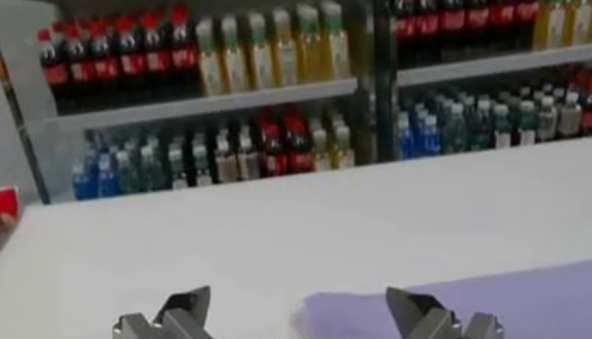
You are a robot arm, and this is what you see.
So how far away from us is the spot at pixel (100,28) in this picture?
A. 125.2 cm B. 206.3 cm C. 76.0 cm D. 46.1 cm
A.
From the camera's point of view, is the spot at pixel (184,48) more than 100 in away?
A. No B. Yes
A.
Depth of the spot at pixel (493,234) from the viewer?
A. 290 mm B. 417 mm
B.
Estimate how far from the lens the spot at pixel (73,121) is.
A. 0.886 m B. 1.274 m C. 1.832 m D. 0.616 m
B.
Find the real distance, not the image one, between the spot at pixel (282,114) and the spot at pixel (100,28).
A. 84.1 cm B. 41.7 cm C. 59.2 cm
C.
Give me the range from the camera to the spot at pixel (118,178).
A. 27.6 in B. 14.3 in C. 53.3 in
C.
